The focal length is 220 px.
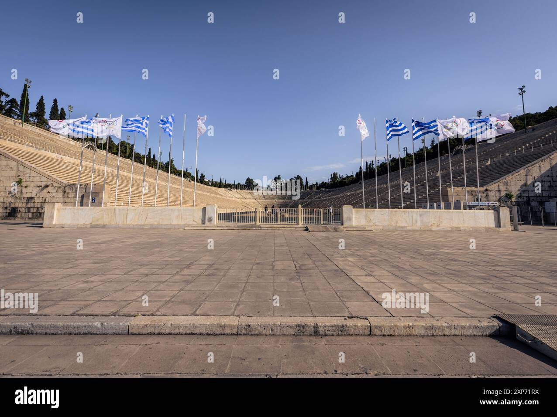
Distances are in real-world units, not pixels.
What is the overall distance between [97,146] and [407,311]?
64.8 m

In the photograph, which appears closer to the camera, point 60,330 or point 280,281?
point 60,330

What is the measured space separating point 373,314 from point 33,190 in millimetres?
34894

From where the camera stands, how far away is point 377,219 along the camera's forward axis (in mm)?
17015

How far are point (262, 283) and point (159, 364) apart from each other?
268 cm

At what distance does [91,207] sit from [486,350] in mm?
21890

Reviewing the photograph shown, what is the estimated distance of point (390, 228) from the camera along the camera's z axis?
16.7 metres

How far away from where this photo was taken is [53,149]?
34005 mm

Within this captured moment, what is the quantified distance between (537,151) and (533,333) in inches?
1736

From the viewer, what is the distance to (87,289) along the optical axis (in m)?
4.44

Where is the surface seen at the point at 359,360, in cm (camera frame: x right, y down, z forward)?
(94, 179, 262)

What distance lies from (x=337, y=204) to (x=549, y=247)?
44.7m

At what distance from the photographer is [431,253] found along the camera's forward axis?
852cm

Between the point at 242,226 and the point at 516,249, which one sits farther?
the point at 242,226

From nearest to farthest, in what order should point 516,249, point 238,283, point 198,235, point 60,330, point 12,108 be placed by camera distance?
1. point 60,330
2. point 238,283
3. point 516,249
4. point 198,235
5. point 12,108

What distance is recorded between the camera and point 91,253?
7.87 m

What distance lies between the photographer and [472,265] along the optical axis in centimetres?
676

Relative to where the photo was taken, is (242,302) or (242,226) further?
(242,226)

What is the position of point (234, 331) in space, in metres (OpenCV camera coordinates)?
(-0.63, 1.76, 3.18)

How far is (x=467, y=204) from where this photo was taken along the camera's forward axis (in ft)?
72.5

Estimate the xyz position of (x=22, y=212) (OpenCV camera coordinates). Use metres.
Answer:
(-27.51, 0.49, 23.79)

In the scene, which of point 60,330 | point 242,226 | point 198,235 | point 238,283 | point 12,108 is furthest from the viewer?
point 12,108

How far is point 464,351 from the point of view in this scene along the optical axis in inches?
111
